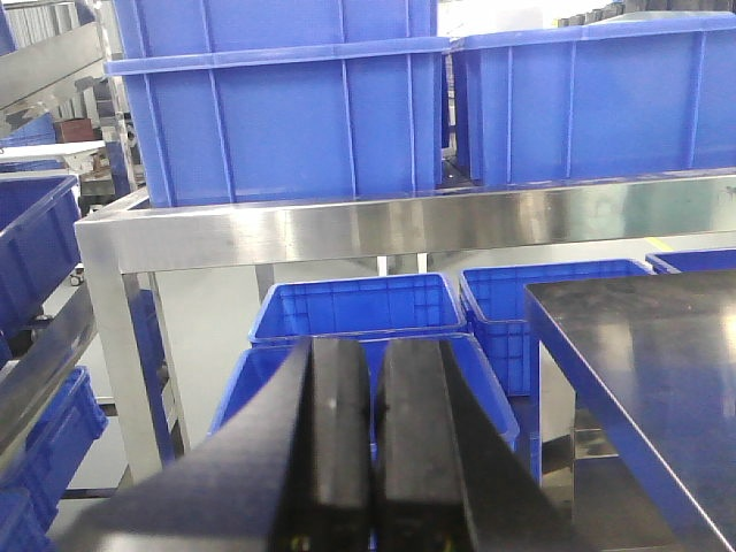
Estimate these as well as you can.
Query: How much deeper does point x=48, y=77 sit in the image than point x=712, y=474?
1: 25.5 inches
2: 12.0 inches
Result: 1
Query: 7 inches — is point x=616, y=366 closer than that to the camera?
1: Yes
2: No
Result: 2
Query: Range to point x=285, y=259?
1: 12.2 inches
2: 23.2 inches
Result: 2
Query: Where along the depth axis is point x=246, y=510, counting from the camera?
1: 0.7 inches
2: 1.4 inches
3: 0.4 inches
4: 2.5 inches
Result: 4
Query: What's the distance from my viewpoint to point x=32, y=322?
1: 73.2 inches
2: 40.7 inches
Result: 2
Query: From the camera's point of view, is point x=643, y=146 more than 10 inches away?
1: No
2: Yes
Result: 2
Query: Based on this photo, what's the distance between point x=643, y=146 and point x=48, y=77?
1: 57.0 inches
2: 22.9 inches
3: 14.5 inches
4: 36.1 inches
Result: 4
